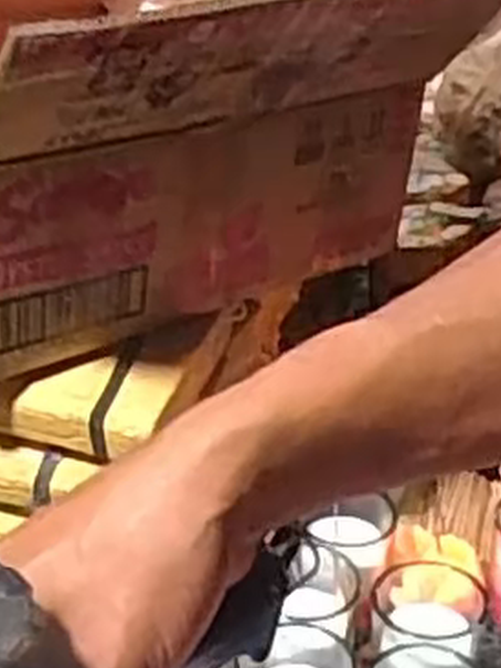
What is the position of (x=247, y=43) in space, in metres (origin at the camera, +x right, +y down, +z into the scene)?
(-0.001, -0.146, 0.585)

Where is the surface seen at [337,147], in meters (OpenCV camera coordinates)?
(0.055, -0.116, 0.720)

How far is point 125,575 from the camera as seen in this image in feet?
1.10

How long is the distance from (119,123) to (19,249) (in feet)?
0.28

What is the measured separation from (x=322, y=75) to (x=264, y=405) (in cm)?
35.5

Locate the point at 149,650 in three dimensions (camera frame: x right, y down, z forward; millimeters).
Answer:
(-30, 94, 332)

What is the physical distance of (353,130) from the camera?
722 mm

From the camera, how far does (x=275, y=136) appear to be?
2.241 feet

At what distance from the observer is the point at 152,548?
1.107 feet

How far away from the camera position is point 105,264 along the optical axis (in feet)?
2.11

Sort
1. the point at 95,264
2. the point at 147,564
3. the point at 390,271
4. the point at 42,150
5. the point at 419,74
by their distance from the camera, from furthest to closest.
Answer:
the point at 390,271 > the point at 419,74 > the point at 95,264 > the point at 42,150 > the point at 147,564

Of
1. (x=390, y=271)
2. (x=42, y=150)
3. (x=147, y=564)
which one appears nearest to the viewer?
(x=147, y=564)

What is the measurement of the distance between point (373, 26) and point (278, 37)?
6.9 cm

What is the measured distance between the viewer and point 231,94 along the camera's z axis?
2.052ft

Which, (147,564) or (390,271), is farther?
(390,271)

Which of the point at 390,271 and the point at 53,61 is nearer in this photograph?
the point at 53,61

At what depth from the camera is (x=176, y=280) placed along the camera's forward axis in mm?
693

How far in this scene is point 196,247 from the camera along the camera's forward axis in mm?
689

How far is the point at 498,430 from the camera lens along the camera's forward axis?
0.38 metres

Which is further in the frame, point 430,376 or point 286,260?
point 286,260

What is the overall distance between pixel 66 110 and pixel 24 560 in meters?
0.28

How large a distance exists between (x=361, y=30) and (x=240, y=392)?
33.4 cm

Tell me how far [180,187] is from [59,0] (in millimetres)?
185
